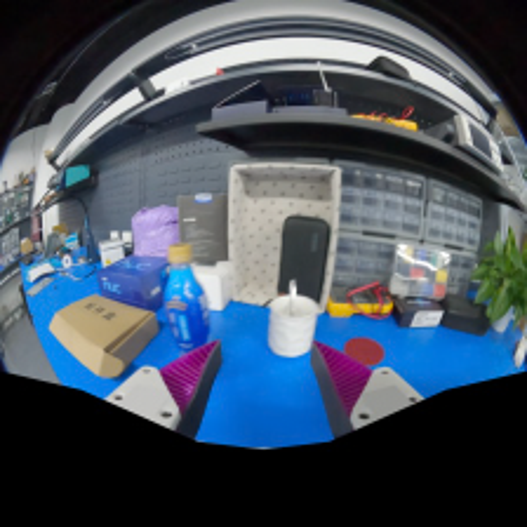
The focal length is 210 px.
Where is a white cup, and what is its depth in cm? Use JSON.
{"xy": [292, 318], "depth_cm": 31.6}
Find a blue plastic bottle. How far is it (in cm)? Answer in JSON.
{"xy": [184, 299], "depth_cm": 23.2}
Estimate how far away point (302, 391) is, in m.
0.267
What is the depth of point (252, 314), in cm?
49.0
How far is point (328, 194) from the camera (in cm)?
47.8
